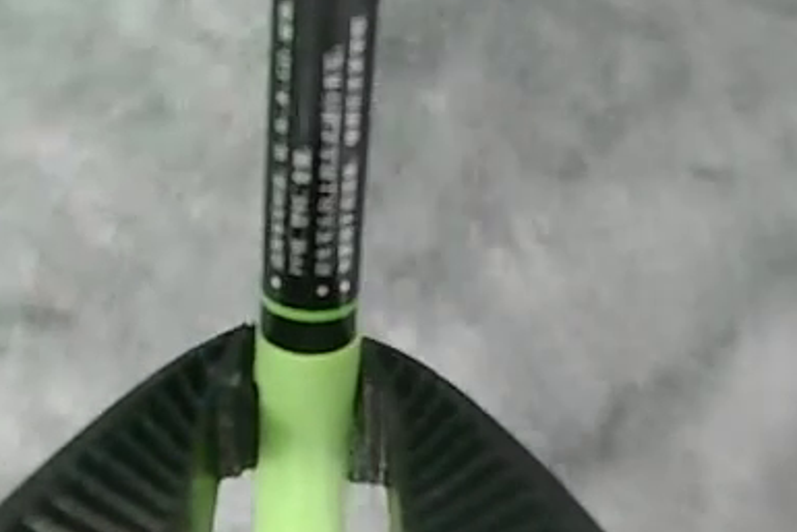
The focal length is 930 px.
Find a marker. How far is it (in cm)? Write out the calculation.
Position in the image: (321, 94)
Edges: (266, 161), (365, 165)
Size in the image = √((365 − 266)² + (165 − 161)²) = 99 px
True size ≈ 1.1 cm
Distance from the camera = focal length × true size ÷ size in the image = 930 × 1.1 ÷ 99 = 10.3 cm
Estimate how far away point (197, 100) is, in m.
0.133
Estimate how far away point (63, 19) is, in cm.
12.7
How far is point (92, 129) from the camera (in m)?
0.136
